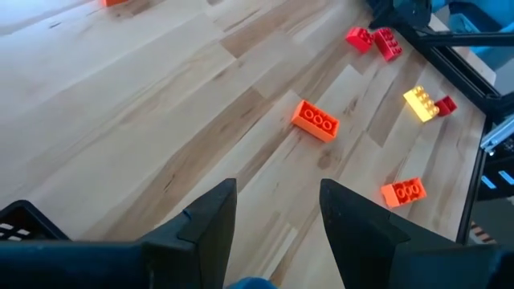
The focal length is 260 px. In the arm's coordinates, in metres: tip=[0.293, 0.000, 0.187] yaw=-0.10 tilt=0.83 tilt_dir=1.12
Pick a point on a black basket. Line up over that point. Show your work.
Black basket: pixel (26, 225)
Spot straight below the gripper: (202, 235)
Gap right in the image ≈ -0.149 m
Gap up in the image ≈ 0.000 m
Image right, in the arm's axes = (cos(yaw), sin(yaw)) = (cos(-0.10), sin(-0.10)) = (0.995, -0.100)
Image up, in the arm's axes = (-sin(yaw), cos(yaw)) = (0.100, 0.995)
Move = gap right · image right + gap up · image up = -0.149 · (0.995, -0.100) + 0.000 · (0.100, 0.995) = (-0.148, 0.015) m
Goal = tip + move = (0.293, 0.000) + (-0.148, 0.015) = (0.145, 0.015) m
Length of the move = √((-0.148)² + 0.015²) = 0.149 m
Lined up before moving (within 0.02 m)? 0.149 ≥ 0.02, so no
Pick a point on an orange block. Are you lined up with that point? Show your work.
Orange block: pixel (313, 120)
Spot straight below the gripper: (202, 235)
Gap right in the image ≈ 0.140 m
Gap up in the image ≈ 0.160 m
Image right, in the arm's axes = (cos(yaw), sin(yaw)) = (cos(-0.10), sin(-0.10)) = (0.995, -0.100)
Image up, in the arm's axes = (-sin(yaw), cos(yaw)) = (0.100, 0.995)
Move = gap right · image right + gap up · image up = 0.140 · (0.995, -0.100) + 0.160 · (0.100, 0.995) = (0.155, 0.145) m
Goal = tip + move = (0.293, 0.000) + (0.155, 0.145) = (0.448, 0.145) m
Length of the move = √(0.155² + 0.145²) = 0.212 m
Lined up (within 0.02 m)? 0.212 ≥ 0.02, so no
